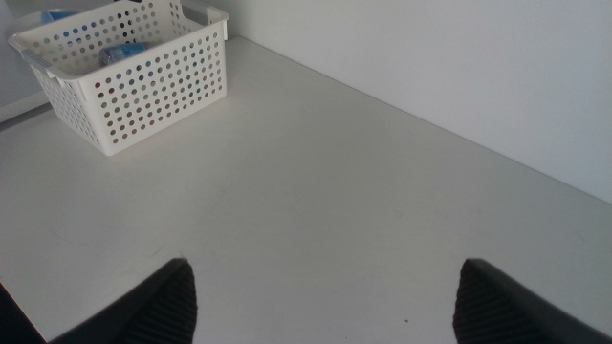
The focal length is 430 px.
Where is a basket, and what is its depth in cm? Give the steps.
Position in the image: (134, 81)
Endpoints: (43, 89), (224, 61)
Size in pixels = sqrt((224 - 43)^2 + (89 - 61)^2) = 183 px
Real size: about 27.3 cm
Depth = focal length * real size / size in pixels = 430 * 27.3 / 183 = 64.1 cm
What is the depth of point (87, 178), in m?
0.624
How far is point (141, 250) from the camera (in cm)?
53.2
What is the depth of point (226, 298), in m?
0.486
